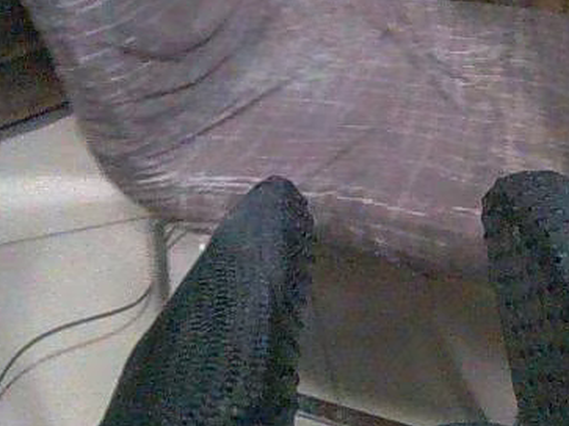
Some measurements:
### Estimate the distance from the camera to the spot at (80, 60).
~53.7 centimetres

### Is the spot at (154, 135) at a shallower depth than the spot at (24, 268)? Write 1 for yes and 0 for no.
1

### What distance is the spot at (184, 174) from the camera at?
~61.2 centimetres

### Which is at a greater distance from the camera, the spot at (442, 337) or the spot at (259, 259)?
the spot at (442, 337)

### Depth of the spot at (411, 220) from the viewer?
~54.1 centimetres

### how far is the spot at (154, 135) from the spot at (24, 268) in real life
~56.2 centimetres

